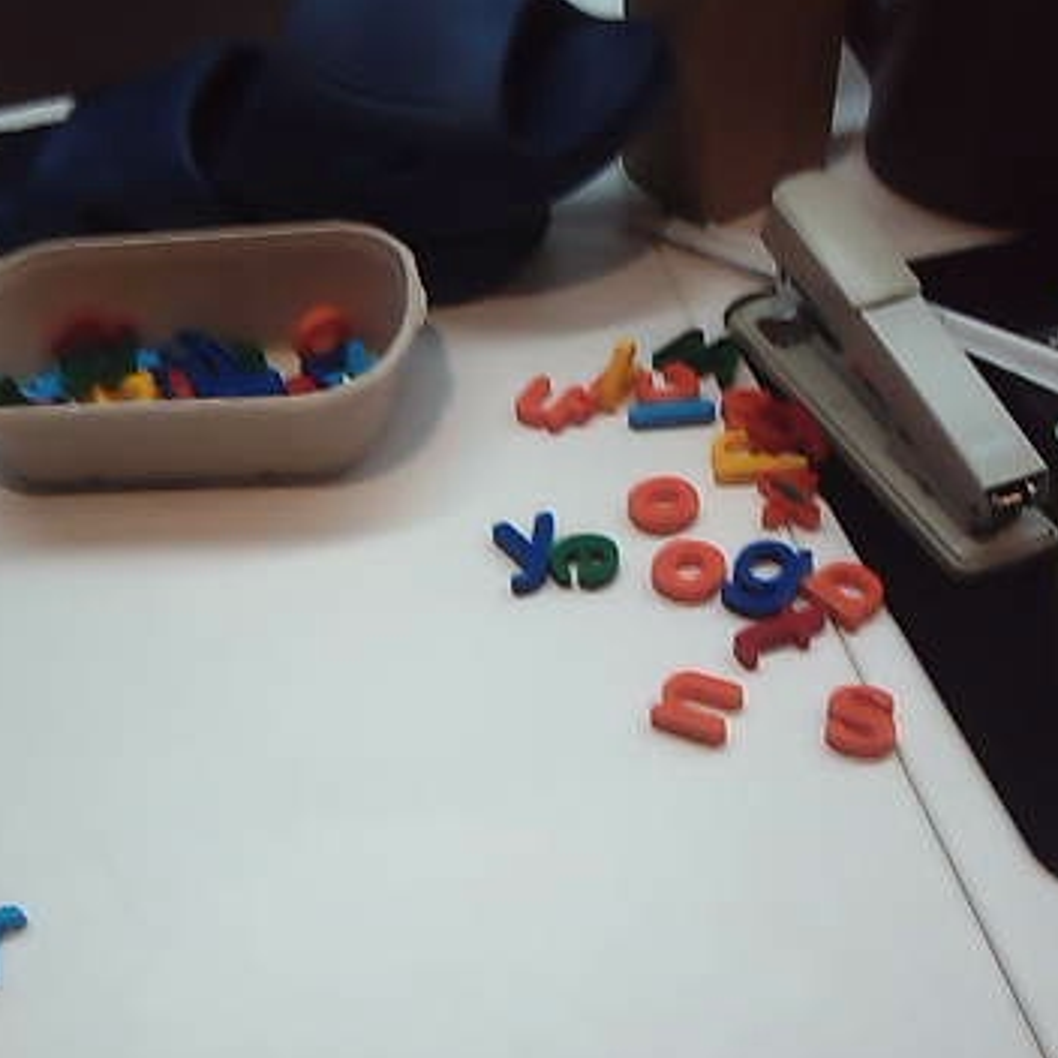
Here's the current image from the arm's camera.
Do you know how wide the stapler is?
5.2 centimeters
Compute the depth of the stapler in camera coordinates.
46.7 centimeters
